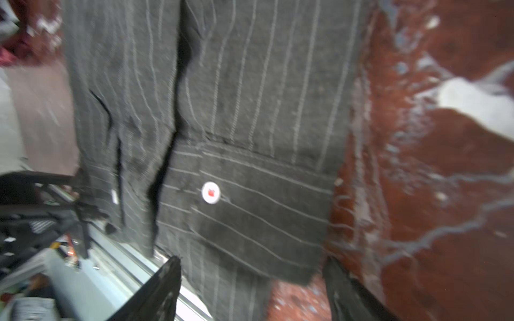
> How far off is the cloth seen at (x=211, y=88) from whoever took this picture?
A) 6.1 inches
B) 3.8 inches
B)
> Check: the cloth seen at (x=211, y=88) lies to the left of the end effector?
A) No
B) Yes
B)
